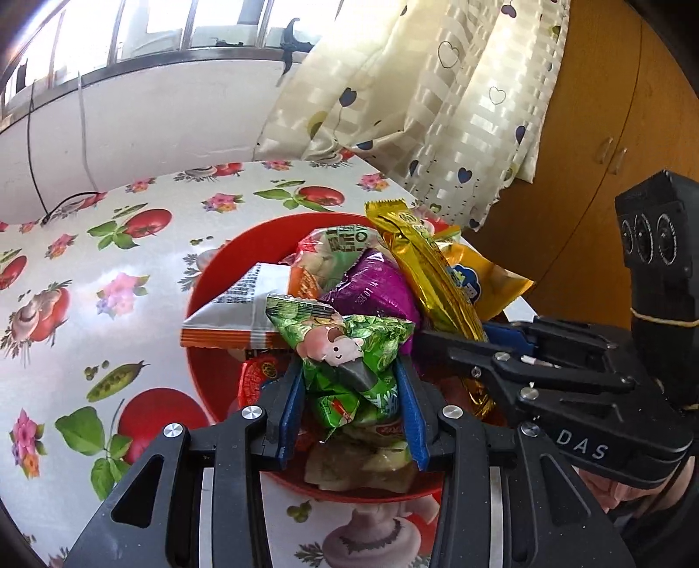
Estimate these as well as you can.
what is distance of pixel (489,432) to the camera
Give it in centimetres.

7 cm

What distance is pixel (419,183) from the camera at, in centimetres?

72 cm

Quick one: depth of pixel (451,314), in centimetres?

13 cm

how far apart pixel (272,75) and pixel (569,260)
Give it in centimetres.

96 cm

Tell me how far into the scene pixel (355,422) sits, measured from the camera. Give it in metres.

0.10 m

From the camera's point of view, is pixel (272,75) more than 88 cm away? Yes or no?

no

